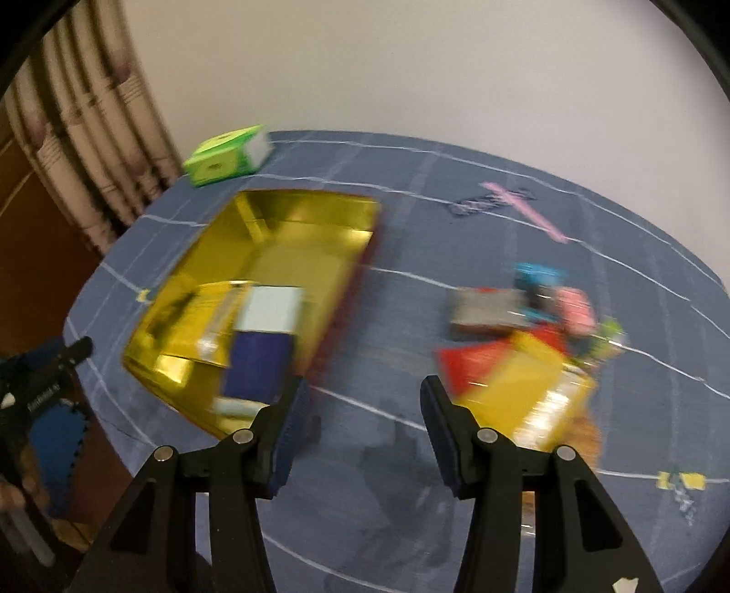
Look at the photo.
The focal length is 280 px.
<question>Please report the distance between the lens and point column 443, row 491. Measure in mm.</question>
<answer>Approx. 161 millimeters.</answer>
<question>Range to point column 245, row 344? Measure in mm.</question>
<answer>Approx. 218 millimeters.</answer>
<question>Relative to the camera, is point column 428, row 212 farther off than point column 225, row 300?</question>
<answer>Yes.</answer>
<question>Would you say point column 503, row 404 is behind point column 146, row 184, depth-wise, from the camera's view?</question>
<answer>No.</answer>
